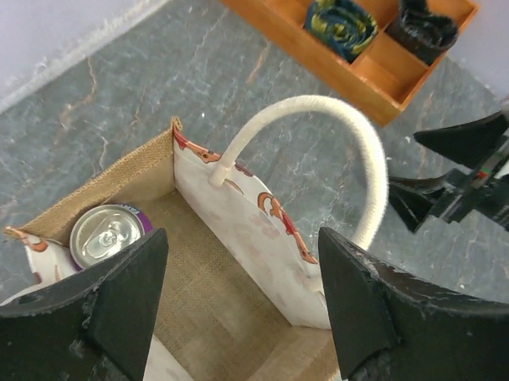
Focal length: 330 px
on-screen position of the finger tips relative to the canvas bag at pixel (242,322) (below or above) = Above
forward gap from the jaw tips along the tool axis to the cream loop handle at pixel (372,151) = 3.5cm
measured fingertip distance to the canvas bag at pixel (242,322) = 23.3cm
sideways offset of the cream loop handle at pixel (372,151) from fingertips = Right: 6.4cm
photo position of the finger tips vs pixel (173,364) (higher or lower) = Higher
